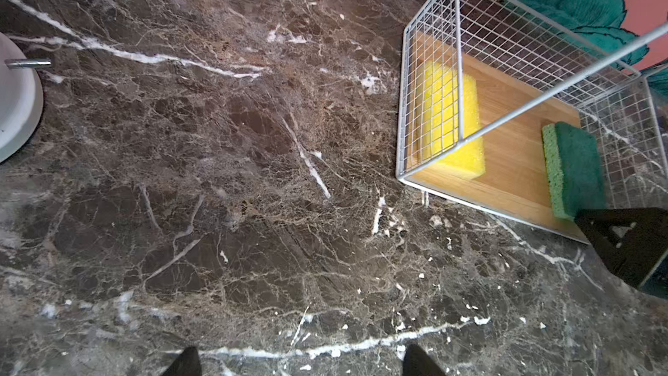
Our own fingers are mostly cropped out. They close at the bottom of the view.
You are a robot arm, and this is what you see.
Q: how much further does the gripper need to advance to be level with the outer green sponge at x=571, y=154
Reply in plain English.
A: About 11.1 inches, forward only.
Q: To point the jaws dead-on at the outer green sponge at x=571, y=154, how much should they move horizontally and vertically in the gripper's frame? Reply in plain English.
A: The gripper should go 13.4 inches right and 1.2 inches down.
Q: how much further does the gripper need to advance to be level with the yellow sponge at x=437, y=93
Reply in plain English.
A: About 10.3 inches, forward only.
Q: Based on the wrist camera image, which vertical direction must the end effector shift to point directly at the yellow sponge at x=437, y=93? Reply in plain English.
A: Shift up.
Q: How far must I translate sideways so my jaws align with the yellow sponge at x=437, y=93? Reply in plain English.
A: Around 5.8 inches right.
